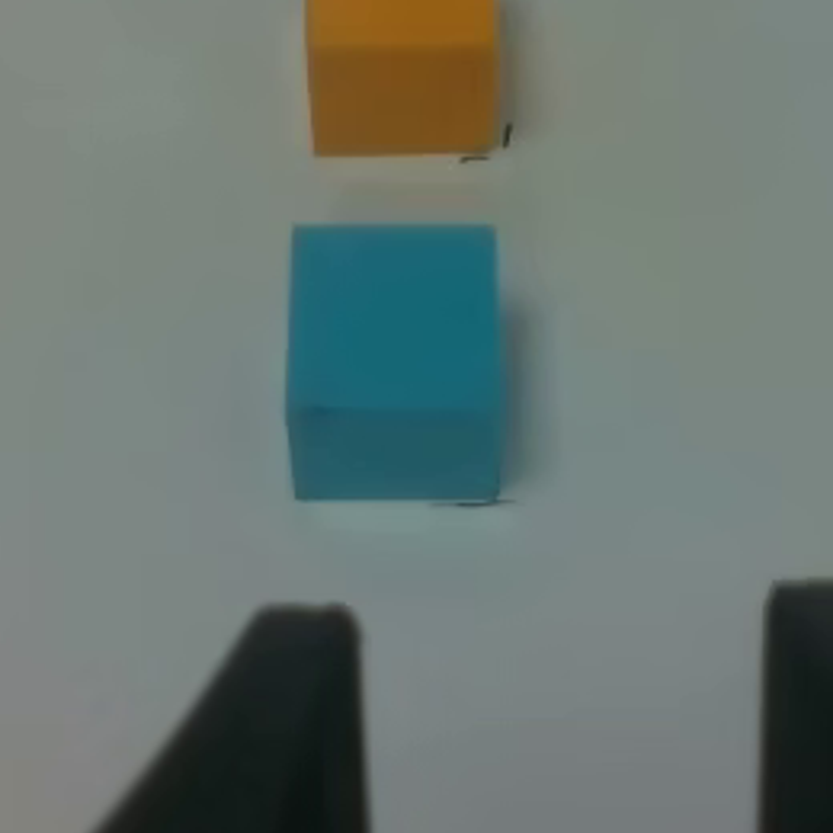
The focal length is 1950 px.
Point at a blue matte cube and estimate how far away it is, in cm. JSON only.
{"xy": [392, 305], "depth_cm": 37.2}
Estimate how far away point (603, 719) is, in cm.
36.8
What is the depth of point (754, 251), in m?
0.430
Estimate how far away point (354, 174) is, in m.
0.439
